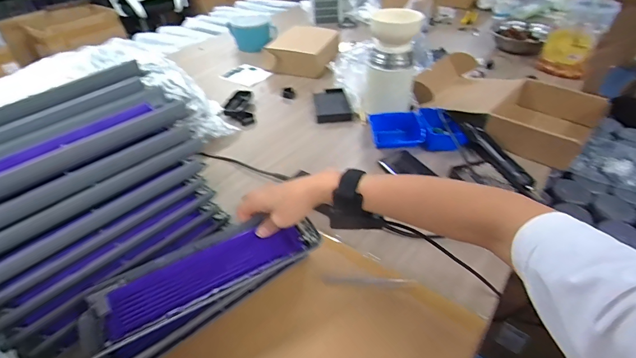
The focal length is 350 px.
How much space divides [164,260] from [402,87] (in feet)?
2.200

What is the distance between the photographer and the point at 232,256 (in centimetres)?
45.9

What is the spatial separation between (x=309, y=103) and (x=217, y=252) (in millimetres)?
565

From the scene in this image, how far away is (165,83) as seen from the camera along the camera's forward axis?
72.0 cm

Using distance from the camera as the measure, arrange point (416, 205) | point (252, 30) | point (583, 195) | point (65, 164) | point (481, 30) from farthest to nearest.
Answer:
point (481, 30), point (252, 30), point (583, 195), point (65, 164), point (416, 205)

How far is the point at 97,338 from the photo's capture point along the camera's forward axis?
0.399 m

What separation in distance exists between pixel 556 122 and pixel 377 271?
70.9 cm

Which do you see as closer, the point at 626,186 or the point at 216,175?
the point at 216,175

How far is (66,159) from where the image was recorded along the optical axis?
1.335 feet

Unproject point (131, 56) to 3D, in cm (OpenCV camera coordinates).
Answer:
(-40.8, -26.7, 76.3)

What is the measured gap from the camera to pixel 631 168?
876 millimetres

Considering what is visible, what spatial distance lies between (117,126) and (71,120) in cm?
8.4

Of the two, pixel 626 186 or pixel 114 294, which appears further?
pixel 626 186

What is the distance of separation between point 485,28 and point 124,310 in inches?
64.45

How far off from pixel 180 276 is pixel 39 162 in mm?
204

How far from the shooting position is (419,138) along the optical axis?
74.7 centimetres

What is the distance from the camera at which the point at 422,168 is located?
2.342 feet

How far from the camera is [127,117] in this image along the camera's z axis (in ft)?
1.483

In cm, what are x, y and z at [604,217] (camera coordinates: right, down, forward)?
(64.5, 8.6, 78.4)

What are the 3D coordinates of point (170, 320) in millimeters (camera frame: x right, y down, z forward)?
(-167, 160, 395)

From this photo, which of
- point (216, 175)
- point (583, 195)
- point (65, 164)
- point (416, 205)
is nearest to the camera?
point (416, 205)

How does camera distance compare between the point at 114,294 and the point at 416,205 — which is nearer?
the point at 416,205

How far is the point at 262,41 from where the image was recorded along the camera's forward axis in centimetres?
129.5
